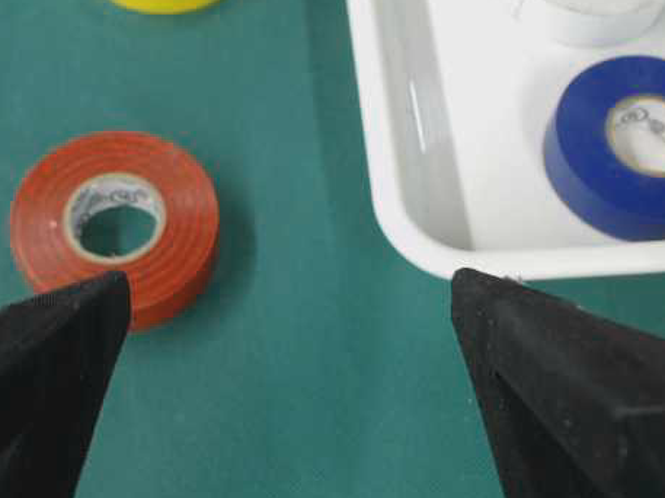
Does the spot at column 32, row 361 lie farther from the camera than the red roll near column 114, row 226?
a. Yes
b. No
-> b.
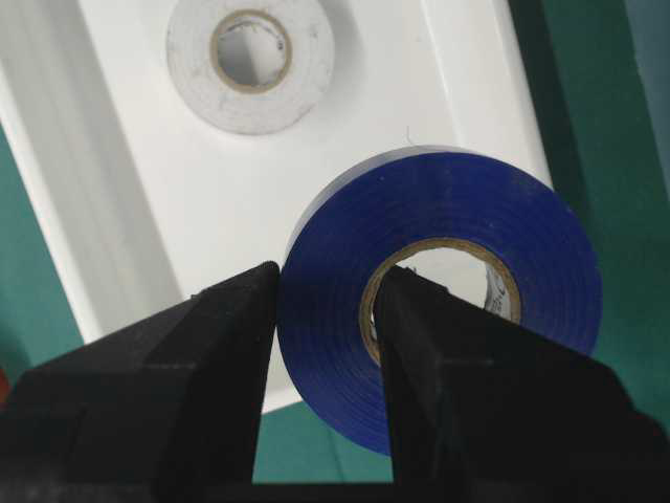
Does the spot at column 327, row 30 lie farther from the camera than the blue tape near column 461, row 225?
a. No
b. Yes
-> b.
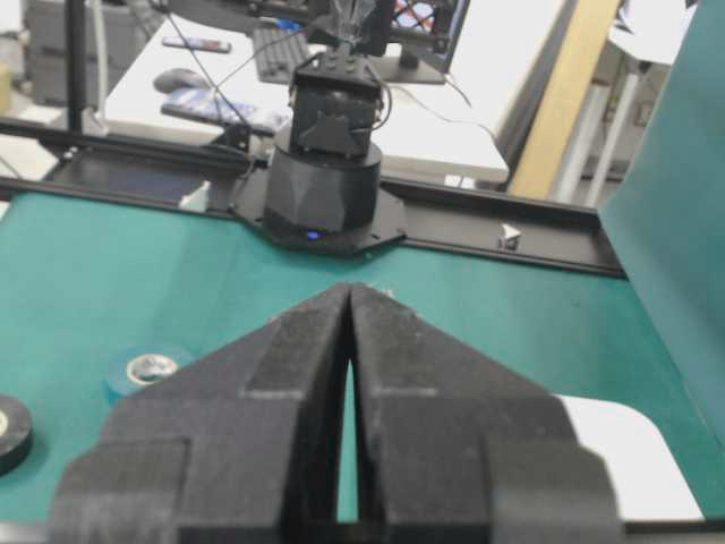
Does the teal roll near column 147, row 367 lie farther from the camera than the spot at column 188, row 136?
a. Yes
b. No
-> b.
